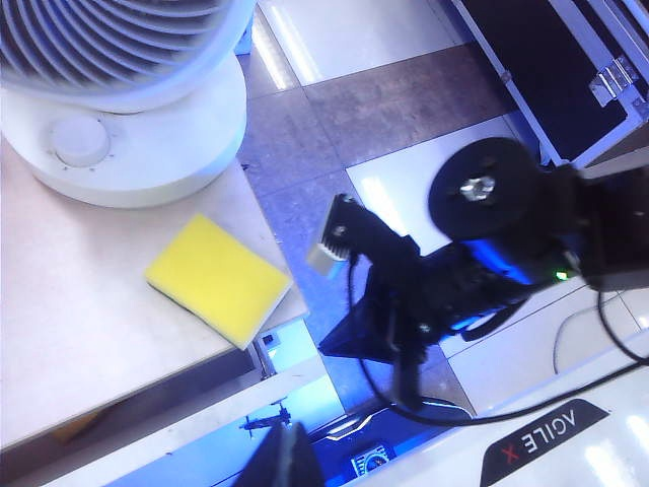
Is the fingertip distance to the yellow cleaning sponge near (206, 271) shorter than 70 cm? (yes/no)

yes

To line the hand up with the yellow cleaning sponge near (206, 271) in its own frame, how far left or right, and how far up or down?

0.096 m to the left, 0.120 m down

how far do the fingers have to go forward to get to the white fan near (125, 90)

0.218 m

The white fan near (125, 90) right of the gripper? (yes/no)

no

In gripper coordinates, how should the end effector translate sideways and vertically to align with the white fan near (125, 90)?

0.116 m to the left, 0.026 m up

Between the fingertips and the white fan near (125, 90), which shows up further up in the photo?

the white fan near (125, 90)

